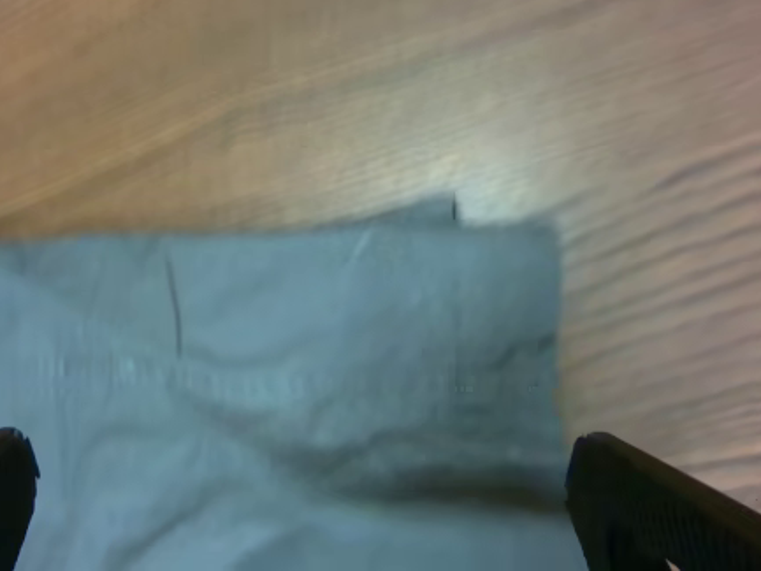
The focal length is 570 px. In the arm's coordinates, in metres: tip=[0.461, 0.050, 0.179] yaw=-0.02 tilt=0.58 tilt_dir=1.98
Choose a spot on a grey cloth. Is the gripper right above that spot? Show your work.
Grey cloth: at (273, 389)
Spot straight below the gripper: (404, 359)
Error right in the image: about -0.067 m
Error up in the image: about -0.017 m
Image right, in the arm's axes = (cos(yaw), sin(yaw)) = (cos(-0.02), sin(-0.02)) = (1.000, -0.020)
Image up, in the arm's axes = (-sin(yaw), cos(yaw)) = (0.020, 1.000)
Move = error right * image right + error up * image up = -0.067 * (1.000, -0.020) + (-0.017) * (0.020, 1.000) = (-0.067, -0.016) m
Target = tip + move = (0.461, 0.050) + (-0.067, -0.016) = (0.394, 0.034) m
Distance to move = sqrt((-0.067)^2 + (-0.016)^2) = 0.069 m
Lined up (within 0.02 m)? 0.069 >= 0.02, so no
